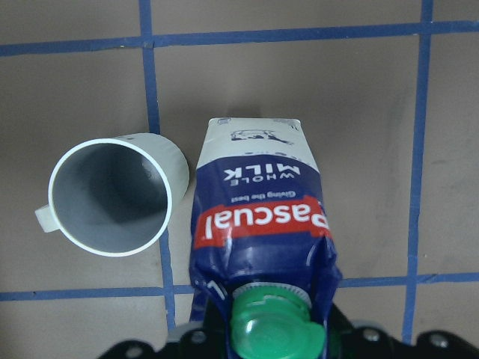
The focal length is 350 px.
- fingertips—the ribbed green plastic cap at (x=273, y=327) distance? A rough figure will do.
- It measures 4 centimetres.
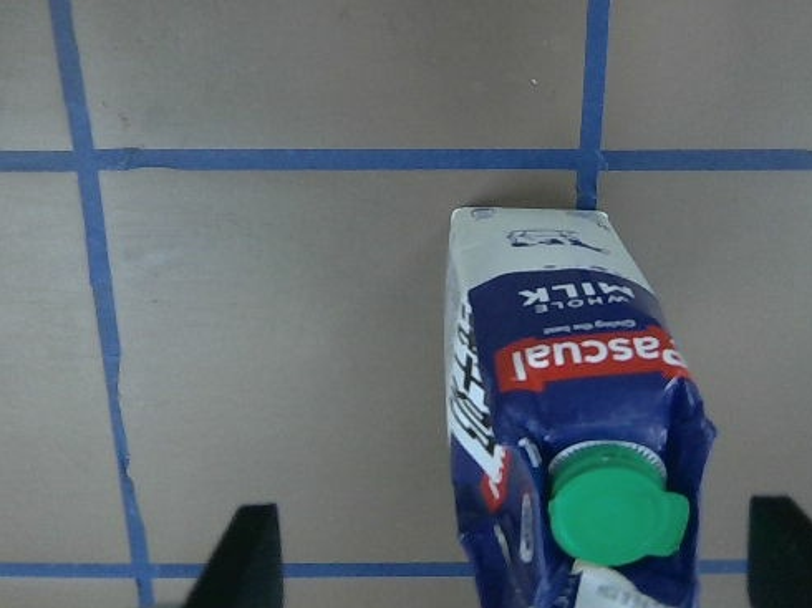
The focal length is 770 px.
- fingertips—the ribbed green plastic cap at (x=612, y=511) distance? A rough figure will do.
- It measures 5 centimetres.
